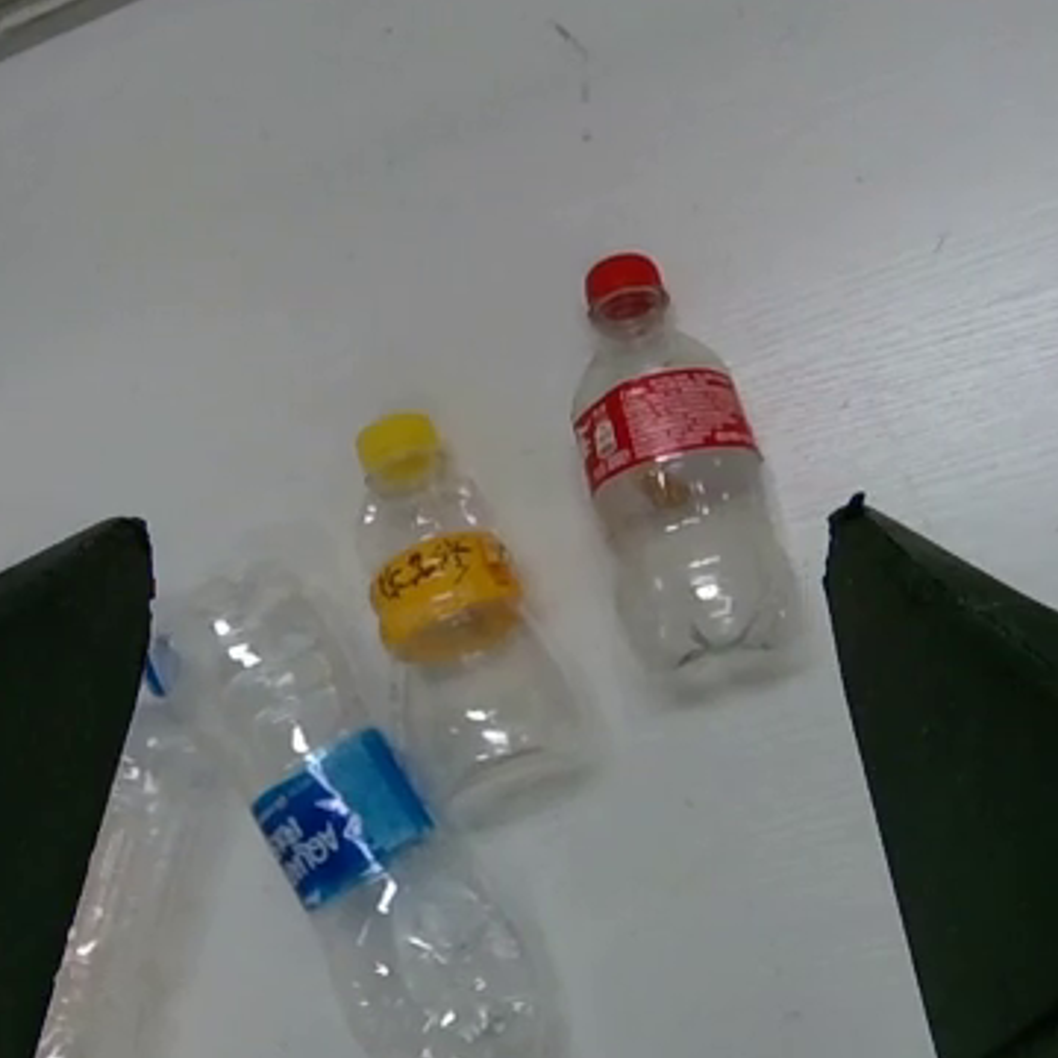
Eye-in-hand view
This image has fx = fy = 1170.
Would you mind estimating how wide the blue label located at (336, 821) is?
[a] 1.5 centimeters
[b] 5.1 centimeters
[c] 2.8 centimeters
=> [b]
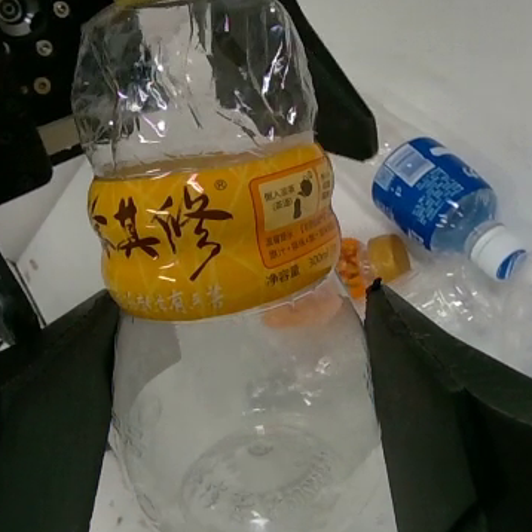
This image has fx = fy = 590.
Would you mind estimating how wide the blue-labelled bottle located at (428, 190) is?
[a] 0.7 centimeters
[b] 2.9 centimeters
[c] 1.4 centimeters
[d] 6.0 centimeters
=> [d]
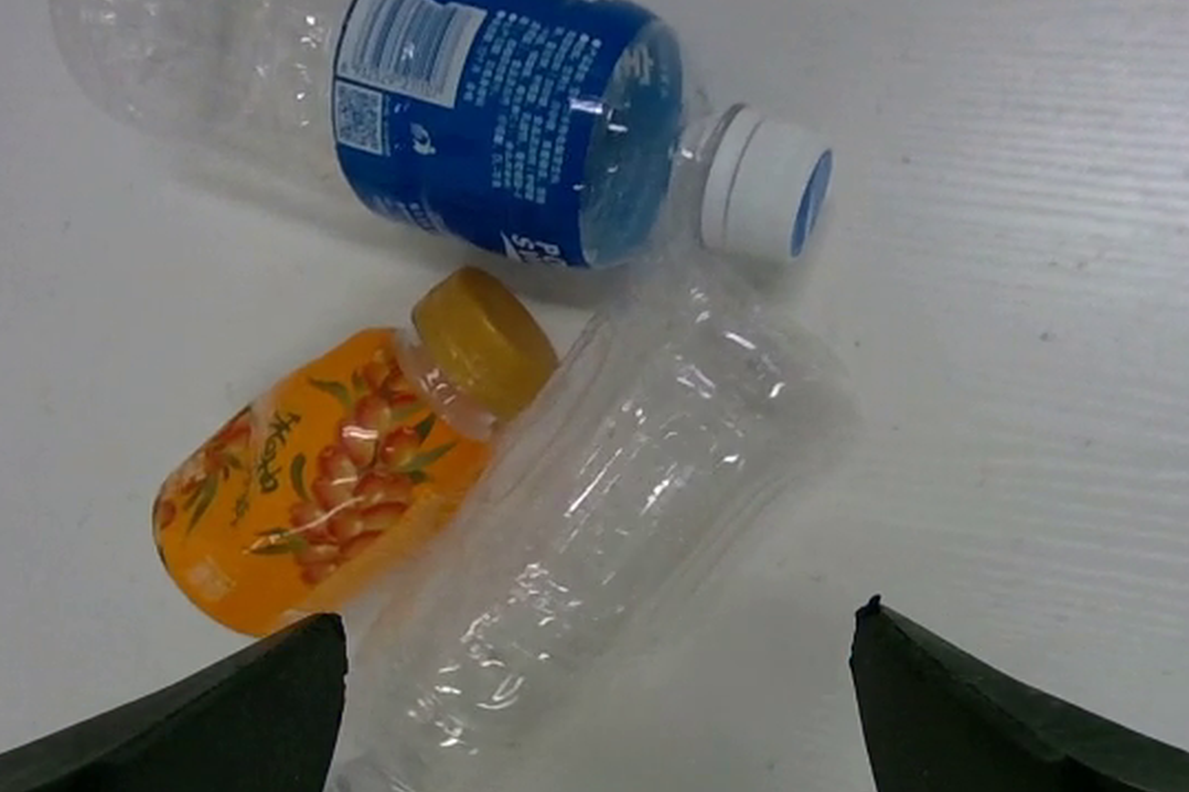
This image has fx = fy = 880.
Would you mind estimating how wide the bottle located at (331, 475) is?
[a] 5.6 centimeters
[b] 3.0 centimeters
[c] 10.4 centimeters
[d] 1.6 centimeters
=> [a]
